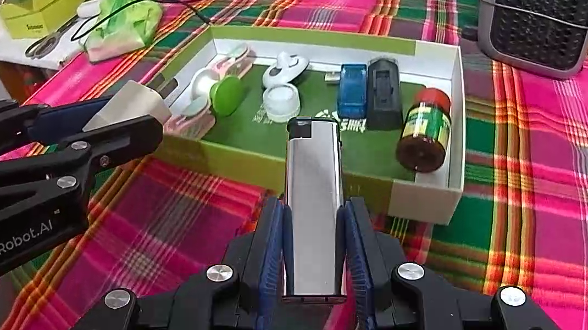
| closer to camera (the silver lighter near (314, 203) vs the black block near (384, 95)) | the silver lighter |
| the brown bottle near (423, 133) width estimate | 3.0 centimetres |
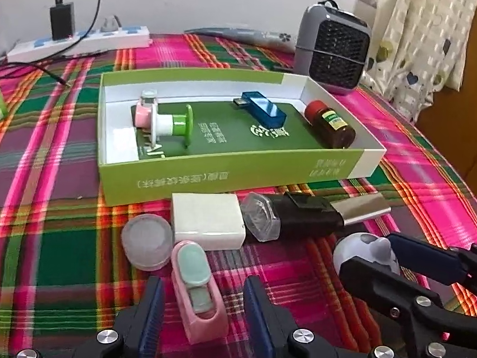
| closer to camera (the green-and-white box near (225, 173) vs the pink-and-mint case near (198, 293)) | the pink-and-mint case |
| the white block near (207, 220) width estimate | 3.9 centimetres |
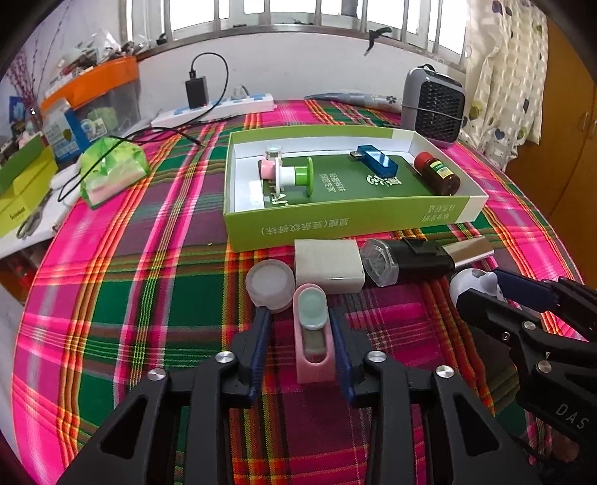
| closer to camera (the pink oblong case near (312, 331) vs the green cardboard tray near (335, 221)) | the pink oblong case |
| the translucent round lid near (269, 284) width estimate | 2.7 centimetres |
